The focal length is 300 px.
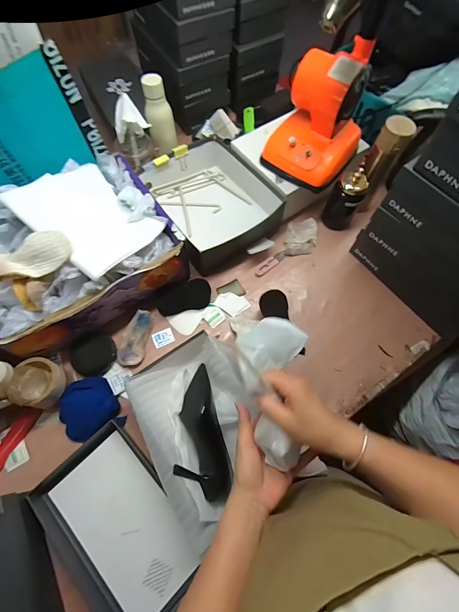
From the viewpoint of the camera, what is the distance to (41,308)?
559 millimetres

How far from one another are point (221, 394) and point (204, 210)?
50.1 centimetres

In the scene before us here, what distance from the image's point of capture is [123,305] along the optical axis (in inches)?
26.08

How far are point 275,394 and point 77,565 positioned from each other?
1.572 ft

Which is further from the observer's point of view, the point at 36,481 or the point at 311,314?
the point at 311,314

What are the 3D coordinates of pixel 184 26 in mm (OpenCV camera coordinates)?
(-105, -659, 714)

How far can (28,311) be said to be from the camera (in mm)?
550

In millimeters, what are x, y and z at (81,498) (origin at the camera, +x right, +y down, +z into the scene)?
(-277, 360, 566)

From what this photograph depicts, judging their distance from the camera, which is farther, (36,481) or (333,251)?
(333,251)

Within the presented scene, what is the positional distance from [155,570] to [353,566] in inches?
17.02

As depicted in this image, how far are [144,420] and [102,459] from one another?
0.510 ft

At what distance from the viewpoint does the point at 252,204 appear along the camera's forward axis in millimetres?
834

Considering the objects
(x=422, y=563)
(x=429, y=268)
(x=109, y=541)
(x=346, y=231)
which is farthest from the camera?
(x=346, y=231)

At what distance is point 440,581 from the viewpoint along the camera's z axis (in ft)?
0.659

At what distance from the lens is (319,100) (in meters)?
0.632

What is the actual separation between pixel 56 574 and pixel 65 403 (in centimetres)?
27.5

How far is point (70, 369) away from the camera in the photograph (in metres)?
0.647

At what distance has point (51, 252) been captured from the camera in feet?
1.725

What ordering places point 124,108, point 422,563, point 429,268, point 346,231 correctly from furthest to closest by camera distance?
point 346,231, point 124,108, point 429,268, point 422,563

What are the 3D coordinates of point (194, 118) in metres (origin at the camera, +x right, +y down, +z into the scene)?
(-0.105, -0.560, 0.904)

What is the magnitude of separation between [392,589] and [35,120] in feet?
2.591

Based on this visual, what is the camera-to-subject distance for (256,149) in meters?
0.768

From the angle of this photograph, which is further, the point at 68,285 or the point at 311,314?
the point at 311,314
